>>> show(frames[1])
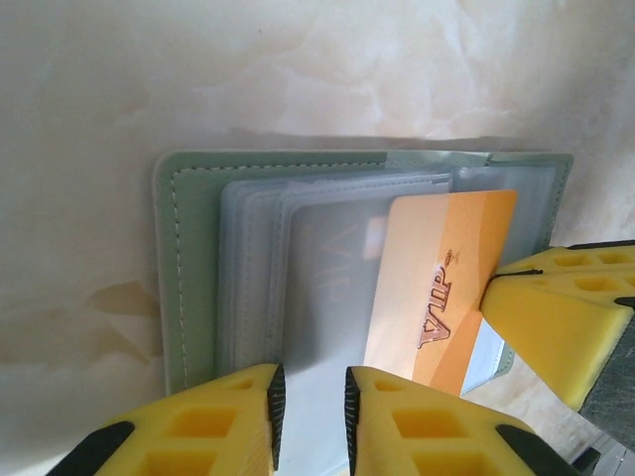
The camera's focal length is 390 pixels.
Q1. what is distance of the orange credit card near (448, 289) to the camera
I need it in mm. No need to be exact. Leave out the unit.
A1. 122

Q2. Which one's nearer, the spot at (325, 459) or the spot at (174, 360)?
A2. spot at (174, 360)

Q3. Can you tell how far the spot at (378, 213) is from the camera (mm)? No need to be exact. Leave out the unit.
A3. 97

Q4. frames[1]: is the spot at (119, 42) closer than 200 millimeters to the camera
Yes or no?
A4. Yes

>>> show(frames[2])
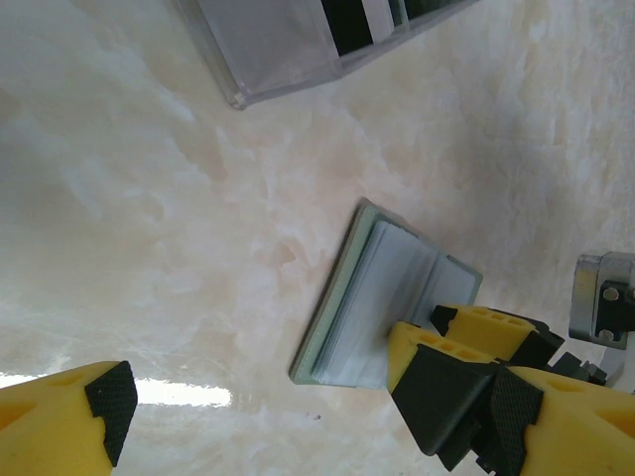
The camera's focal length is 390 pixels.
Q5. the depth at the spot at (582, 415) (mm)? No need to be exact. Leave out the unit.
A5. 67

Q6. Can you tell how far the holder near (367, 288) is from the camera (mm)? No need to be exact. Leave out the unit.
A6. 225

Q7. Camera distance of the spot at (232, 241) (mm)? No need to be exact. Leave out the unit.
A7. 171

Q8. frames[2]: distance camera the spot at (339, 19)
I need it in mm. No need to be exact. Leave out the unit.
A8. 131

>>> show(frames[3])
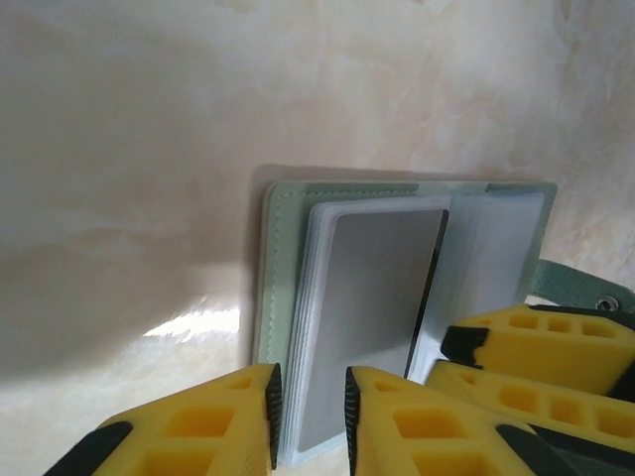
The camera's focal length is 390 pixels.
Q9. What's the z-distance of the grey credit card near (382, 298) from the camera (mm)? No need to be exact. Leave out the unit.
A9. 138

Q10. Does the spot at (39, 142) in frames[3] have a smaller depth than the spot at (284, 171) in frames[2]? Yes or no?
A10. Yes

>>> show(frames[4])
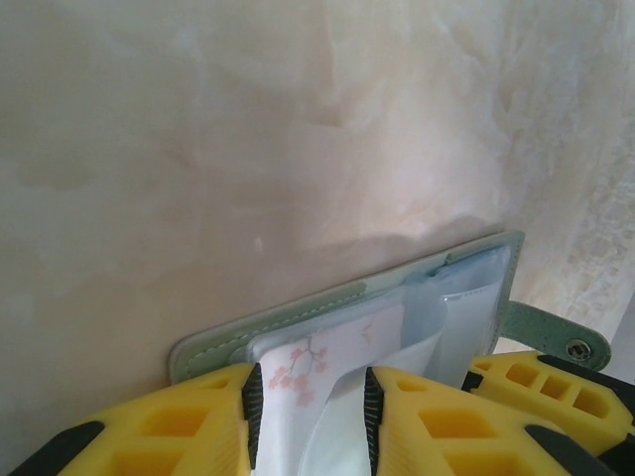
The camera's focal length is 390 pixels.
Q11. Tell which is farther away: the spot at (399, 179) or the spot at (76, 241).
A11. spot at (399, 179)

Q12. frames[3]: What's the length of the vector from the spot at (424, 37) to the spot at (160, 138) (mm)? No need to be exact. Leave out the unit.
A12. 86

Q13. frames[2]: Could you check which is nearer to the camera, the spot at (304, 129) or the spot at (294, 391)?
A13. spot at (304, 129)

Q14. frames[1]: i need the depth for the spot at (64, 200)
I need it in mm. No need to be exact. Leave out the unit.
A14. 67

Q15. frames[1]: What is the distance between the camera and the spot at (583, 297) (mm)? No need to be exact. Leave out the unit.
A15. 107

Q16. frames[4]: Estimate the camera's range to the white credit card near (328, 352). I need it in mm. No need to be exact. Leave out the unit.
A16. 113

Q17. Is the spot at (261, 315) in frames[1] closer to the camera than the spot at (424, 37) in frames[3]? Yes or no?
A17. Yes

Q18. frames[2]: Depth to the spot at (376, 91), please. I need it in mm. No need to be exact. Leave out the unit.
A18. 202

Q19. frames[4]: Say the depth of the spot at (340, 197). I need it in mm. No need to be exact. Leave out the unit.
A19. 102

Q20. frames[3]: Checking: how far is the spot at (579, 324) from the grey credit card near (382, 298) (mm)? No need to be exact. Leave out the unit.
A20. 74

